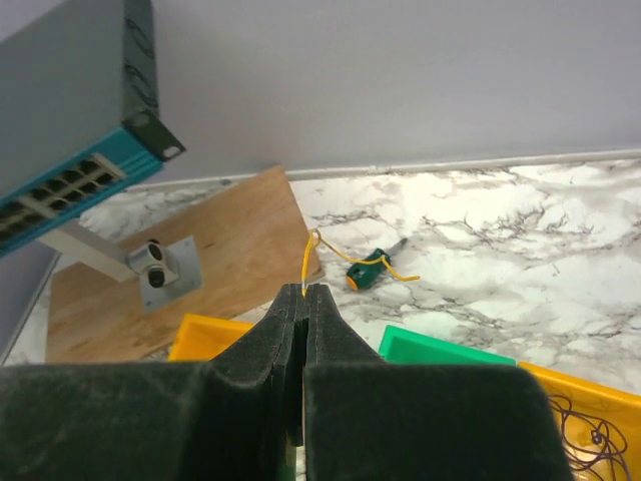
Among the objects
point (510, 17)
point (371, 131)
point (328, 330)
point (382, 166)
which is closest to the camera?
point (328, 330)

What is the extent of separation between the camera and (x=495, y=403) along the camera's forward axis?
32mm

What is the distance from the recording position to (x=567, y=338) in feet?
1.351

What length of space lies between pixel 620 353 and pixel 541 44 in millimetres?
329

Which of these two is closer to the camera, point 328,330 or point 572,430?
point 328,330

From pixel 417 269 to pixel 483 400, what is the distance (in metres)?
0.482

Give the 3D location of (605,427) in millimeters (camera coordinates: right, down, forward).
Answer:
(260, 170, 358)

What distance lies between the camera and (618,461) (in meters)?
0.346

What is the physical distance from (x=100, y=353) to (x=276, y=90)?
44.6cm

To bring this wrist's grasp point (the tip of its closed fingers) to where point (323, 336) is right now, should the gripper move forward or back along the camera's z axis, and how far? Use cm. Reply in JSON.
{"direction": "back", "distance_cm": 5.6}

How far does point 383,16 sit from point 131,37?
0.250 m

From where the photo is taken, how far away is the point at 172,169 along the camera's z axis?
2.312ft

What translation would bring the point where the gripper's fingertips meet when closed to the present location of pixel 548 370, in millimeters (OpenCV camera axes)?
(199, 89, 184)

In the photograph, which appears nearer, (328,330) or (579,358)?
(328,330)

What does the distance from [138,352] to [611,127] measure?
689mm

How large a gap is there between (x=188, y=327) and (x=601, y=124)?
0.565 meters

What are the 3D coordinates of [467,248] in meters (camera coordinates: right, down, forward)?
(0.182, 0.007, 0.496)

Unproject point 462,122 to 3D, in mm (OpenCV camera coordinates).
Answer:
(184, -159, 519)

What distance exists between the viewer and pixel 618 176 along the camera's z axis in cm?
48.7

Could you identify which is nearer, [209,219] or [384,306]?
[384,306]

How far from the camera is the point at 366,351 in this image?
8.4 cm

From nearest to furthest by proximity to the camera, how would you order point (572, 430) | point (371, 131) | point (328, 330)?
point (328, 330) → point (572, 430) → point (371, 131)

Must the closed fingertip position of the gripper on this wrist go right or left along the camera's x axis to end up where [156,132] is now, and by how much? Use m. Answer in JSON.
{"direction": "left", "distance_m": 0.107}

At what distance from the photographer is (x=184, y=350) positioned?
1.508 ft

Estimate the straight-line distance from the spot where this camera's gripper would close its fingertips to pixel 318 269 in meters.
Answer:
0.378

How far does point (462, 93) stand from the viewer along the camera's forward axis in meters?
0.480

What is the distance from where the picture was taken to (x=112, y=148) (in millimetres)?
262
